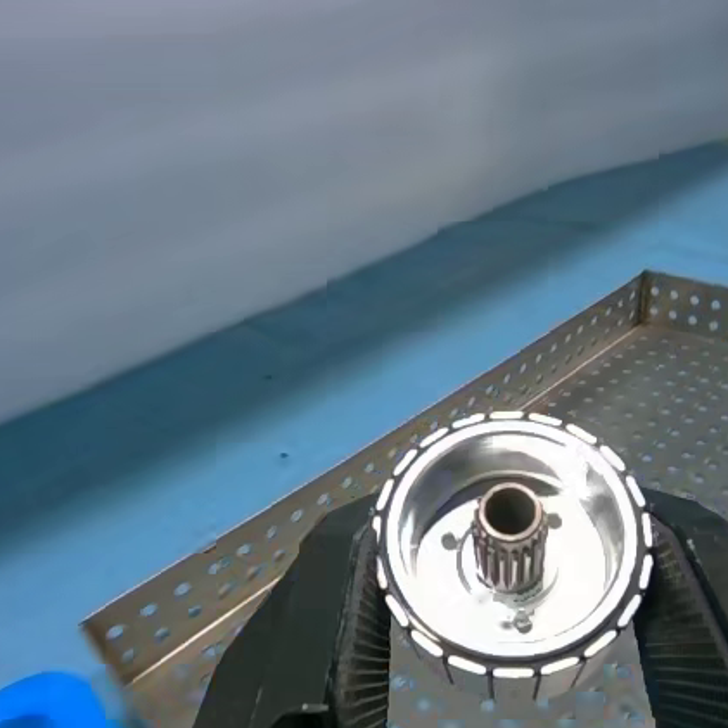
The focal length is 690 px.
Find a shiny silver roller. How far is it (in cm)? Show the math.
Pixel: (510, 552)
Edge pixels: (512, 412), (512, 697)
Apparent size = 697 - 412 = 285 px
Real size ≈ 3.7 cm
Distance = focal length * real size / apparent size = 690 * 3.7 / 285 = 9.0 cm
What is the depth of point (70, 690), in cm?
22.2
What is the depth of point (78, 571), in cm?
34.3
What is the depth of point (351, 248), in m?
0.621
